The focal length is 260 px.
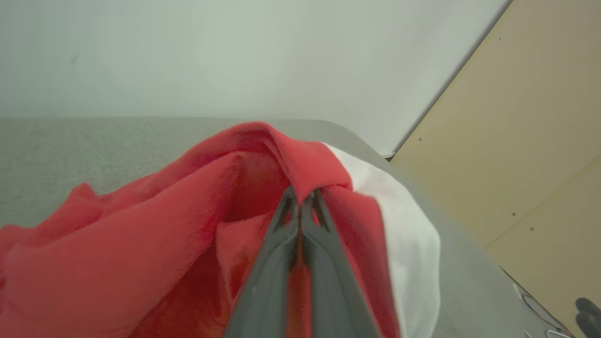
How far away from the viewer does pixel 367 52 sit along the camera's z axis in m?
0.692

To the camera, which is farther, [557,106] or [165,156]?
[557,106]

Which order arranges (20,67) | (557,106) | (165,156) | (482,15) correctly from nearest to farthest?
(165,156)
(20,67)
(557,106)
(482,15)

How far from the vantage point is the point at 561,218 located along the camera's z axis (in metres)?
0.683

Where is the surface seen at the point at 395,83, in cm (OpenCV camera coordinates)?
(31.1, -28.1, 86.0)

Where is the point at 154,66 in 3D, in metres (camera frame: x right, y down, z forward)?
(-0.234, -0.164, 0.411)

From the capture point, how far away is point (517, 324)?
32.2 centimetres

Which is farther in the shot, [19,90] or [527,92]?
[527,92]

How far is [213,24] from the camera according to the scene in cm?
42.8

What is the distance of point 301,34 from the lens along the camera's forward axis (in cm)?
54.4

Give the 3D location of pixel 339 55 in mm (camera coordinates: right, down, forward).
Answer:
(95, -277, 643)

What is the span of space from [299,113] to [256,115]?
13.3cm

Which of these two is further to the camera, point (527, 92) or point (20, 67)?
point (527, 92)

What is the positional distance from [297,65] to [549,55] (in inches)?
27.45

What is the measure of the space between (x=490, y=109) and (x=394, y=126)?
1.069 feet

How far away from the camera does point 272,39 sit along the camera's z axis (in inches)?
20.17

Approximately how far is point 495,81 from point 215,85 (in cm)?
83.6

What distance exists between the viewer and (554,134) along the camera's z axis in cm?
68.4

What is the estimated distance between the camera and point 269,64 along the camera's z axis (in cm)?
54.2

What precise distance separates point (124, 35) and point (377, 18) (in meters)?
0.537

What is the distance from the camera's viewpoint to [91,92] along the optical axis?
37.8cm

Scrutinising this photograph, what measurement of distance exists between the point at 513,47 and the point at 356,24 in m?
0.527

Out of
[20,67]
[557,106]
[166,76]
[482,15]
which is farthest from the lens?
[482,15]
